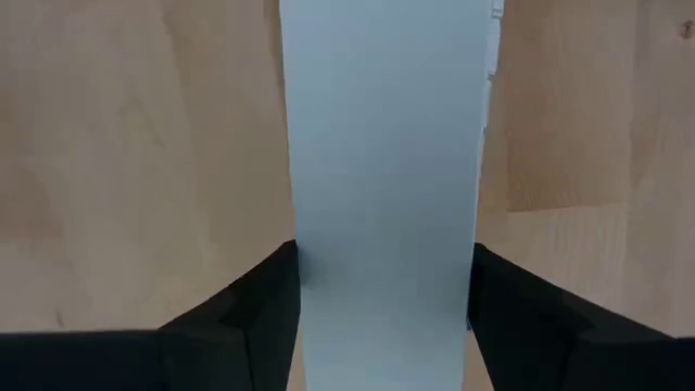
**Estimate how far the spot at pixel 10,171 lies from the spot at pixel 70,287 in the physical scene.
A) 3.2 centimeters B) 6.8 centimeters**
B

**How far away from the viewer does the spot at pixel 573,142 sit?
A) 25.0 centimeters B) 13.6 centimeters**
B

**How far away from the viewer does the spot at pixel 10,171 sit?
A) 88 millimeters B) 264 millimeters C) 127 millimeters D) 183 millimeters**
D

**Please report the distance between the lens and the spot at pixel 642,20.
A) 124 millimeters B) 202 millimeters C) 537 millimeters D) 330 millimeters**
A

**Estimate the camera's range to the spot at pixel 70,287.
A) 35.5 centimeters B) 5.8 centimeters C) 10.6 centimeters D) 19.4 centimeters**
D

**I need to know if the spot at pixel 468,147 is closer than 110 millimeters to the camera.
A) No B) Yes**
B

